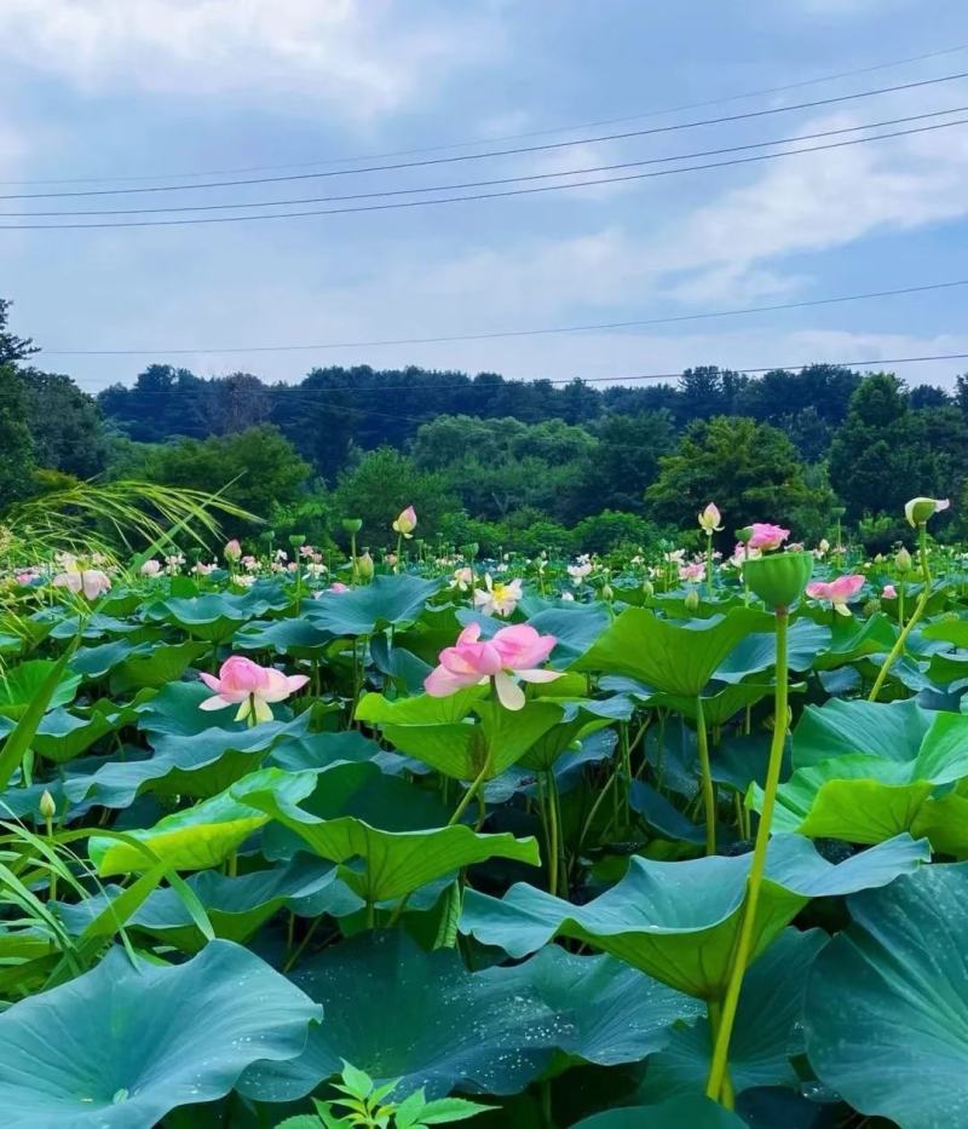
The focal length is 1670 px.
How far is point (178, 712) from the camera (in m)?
3.460
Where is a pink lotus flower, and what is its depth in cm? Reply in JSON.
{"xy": [494, 663], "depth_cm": 239.5}
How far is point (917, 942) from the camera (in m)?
1.977
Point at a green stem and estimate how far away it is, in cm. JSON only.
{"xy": [756, 873], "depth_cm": 185.0}
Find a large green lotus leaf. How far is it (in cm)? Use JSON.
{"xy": [686, 908], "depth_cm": 205.7}
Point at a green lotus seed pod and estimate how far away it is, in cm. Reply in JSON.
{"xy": [778, 577], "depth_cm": 184.7}
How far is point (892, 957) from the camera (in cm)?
195.0
